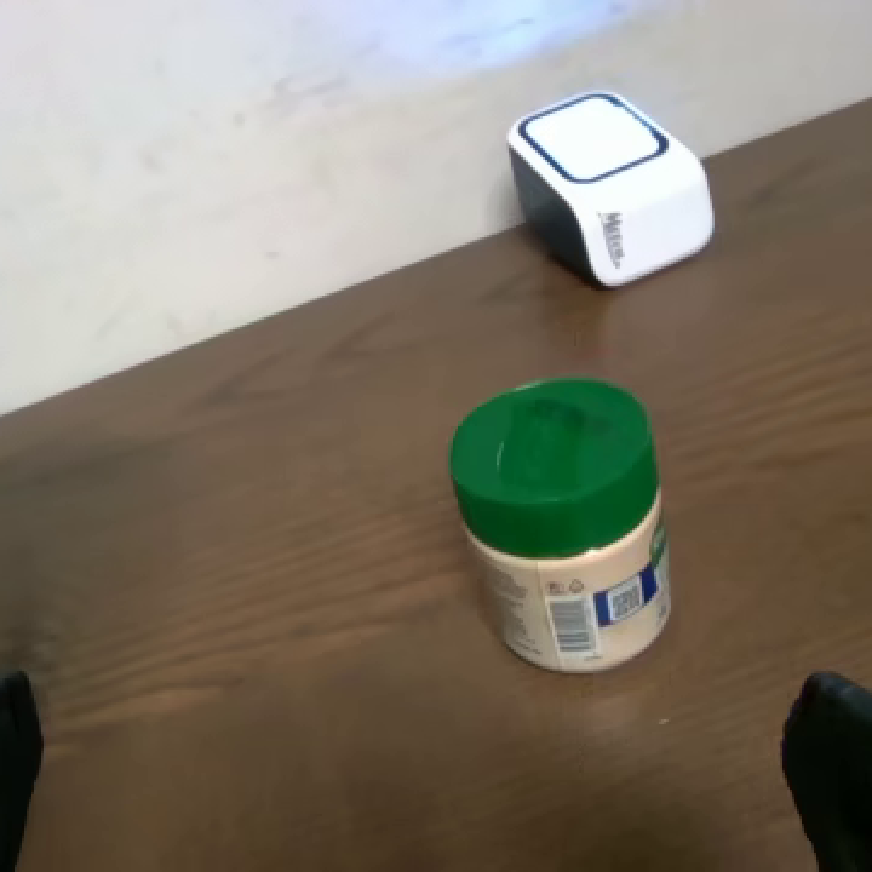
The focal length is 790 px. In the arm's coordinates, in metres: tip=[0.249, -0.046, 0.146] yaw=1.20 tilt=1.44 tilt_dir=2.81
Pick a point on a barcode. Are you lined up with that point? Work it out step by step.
Barcode: pixel (568, 623)
Spot straight below the gripper: below the image
Error right in the image ≈ 0.022 m
Error up in the image ≈ 0.121 m
Image right, in the arm's axes = (cos(yaw), sin(yaw)) = (cos(1.20), sin(1.20)) = (0.362, 0.932)
Image up, in the arm's axes = (-sin(yaw), cos(yaw)) = (-0.932, 0.362)
Move = error right · image right + error up · image up = 0.022 · (0.362, 0.932) + 0.121 · (-0.932, 0.362) = (-0.105, 0.064) m
Goal = tip + move = (0.249, -0.046) + (-0.105, 0.064) = (0.144, 0.018) m
Length of the move = √((-0.105)² + 0.064²) = 0.123 m
Lined up (within 0.02 m)? 0.123 ≥ 0.02, so no
